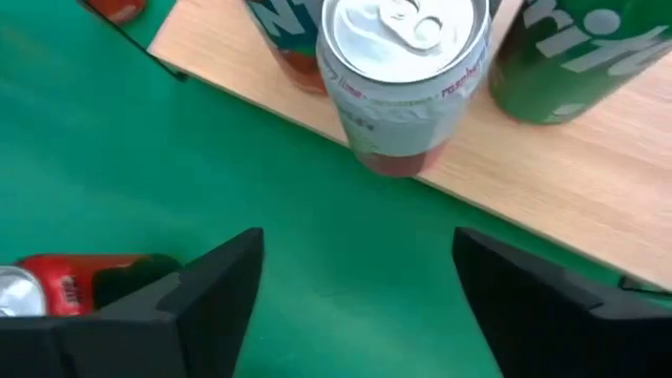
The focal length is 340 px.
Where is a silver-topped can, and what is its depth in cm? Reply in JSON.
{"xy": [404, 78], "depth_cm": 11.1}
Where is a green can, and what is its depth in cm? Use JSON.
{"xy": [573, 58], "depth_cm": 14.0}
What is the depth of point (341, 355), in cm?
25.4
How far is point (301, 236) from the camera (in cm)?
27.5
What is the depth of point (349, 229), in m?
0.27
